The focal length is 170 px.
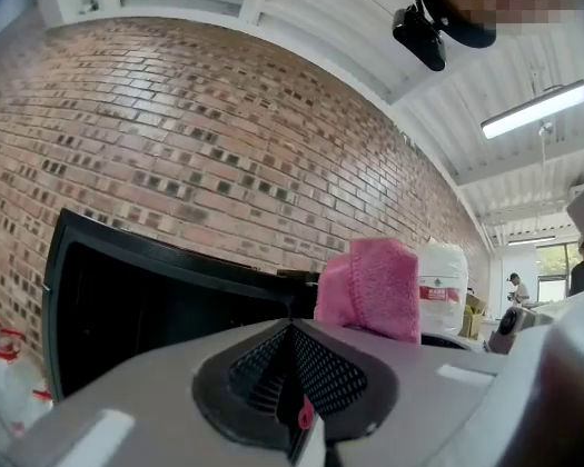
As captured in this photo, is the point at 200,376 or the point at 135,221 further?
the point at 135,221

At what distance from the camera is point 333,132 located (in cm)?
82.2

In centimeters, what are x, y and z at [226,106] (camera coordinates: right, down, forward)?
(-27.7, -54.7, 59.5)

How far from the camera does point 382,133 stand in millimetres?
1044

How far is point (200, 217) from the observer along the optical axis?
51.1 centimetres

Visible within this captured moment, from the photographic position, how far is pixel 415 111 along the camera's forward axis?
1.24 metres

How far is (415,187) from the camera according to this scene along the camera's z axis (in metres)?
1.14

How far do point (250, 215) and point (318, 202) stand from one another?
297mm

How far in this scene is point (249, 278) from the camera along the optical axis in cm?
19.9

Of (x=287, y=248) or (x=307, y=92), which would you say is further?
(x=307, y=92)

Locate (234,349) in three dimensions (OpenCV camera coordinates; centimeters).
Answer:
(-2.6, 5.2, 6.3)

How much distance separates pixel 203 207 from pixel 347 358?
1.890ft

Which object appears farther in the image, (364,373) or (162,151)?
(162,151)

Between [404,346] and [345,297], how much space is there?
49 mm

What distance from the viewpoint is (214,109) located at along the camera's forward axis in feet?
1.88

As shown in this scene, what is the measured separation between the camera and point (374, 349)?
0.06 m

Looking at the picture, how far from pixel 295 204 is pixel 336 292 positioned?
57.5 cm

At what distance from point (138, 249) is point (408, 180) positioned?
147.9 cm

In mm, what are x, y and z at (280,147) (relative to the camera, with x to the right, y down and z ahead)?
(-46, -368, 673)

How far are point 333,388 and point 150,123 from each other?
2.773 ft

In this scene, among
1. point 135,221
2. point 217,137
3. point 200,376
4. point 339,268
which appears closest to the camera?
point 200,376

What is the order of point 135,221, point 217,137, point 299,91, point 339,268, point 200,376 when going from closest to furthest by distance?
point 200,376 < point 339,268 < point 135,221 < point 217,137 < point 299,91

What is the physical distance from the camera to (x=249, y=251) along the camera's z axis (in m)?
0.56
